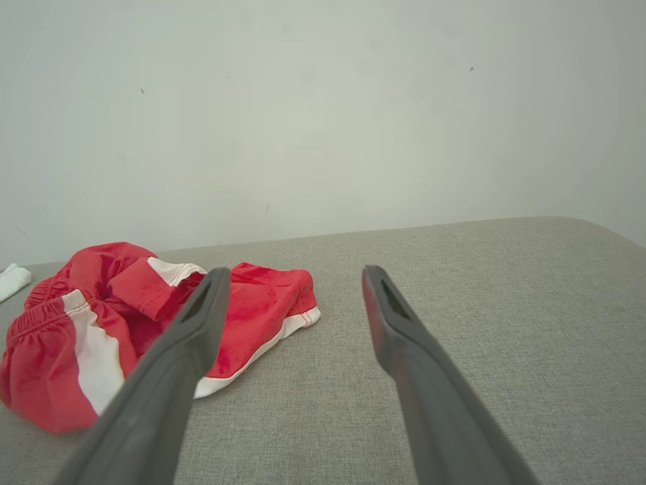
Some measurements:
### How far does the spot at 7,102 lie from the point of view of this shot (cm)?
The spot at 7,102 sits about 61.4 cm away.

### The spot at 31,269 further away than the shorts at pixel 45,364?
yep

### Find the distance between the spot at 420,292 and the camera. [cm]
The camera is 32.1 cm from the spot at 420,292.

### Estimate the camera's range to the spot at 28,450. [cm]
Roughly 20.7 cm from the viewpoint.

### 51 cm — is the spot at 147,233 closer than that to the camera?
nope

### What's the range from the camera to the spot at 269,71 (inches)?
Roughly 22.8 in from the viewpoint.

